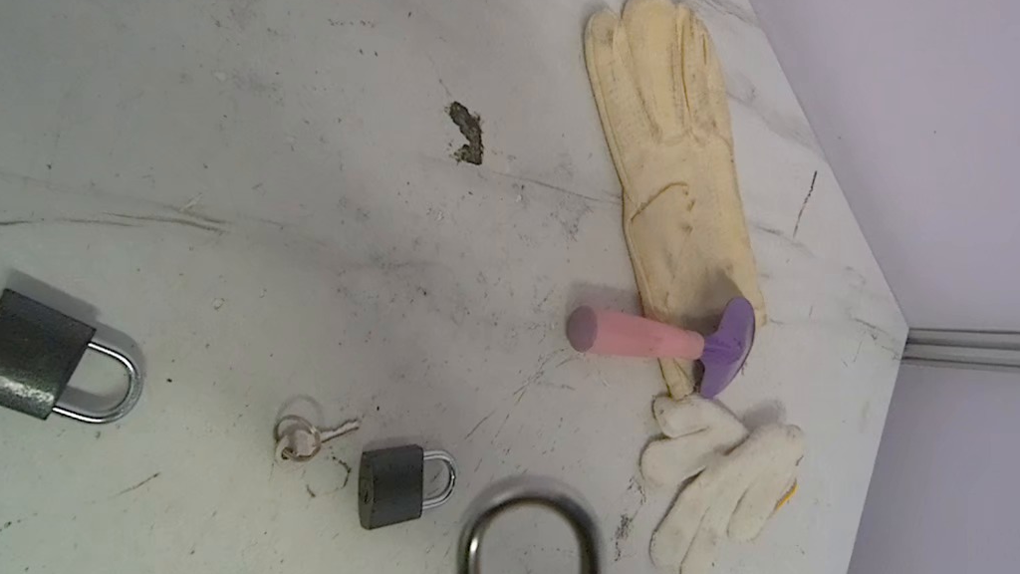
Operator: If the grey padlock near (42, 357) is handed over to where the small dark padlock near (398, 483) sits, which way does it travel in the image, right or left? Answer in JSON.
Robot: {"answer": "right"}
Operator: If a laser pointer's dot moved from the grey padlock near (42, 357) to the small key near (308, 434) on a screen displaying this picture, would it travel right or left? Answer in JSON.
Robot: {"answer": "right"}
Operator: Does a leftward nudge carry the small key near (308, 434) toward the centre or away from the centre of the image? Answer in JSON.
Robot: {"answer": "away from the centre"}
